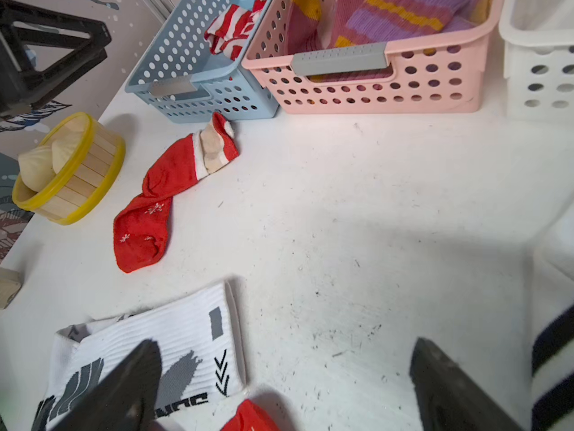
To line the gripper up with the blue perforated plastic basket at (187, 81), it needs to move 10.5 cm left.
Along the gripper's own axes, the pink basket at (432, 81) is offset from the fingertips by 11.6 cm right, 4.8 cm up and 18.4 cm forward.
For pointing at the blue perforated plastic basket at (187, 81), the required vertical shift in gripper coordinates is up.
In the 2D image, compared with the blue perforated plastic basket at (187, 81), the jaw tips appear lower.
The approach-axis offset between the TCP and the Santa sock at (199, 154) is 29.0 cm.
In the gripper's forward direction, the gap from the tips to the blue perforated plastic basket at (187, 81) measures 27.2 cm.
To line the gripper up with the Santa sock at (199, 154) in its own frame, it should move 10.8 cm left and 5.2 cm down.
